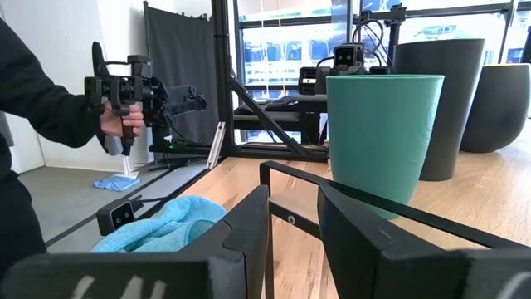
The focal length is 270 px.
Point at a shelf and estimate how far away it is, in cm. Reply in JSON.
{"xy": [486, 207], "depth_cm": 21.3}
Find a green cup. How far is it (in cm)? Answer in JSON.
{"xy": [383, 142], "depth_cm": 17.0}
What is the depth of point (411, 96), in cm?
16.0
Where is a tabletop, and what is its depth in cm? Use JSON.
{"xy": [245, 176], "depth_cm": 67.5}
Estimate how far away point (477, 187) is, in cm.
24.9
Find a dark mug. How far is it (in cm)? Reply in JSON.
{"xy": [507, 108], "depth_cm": 30.9}
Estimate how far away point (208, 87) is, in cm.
358.1
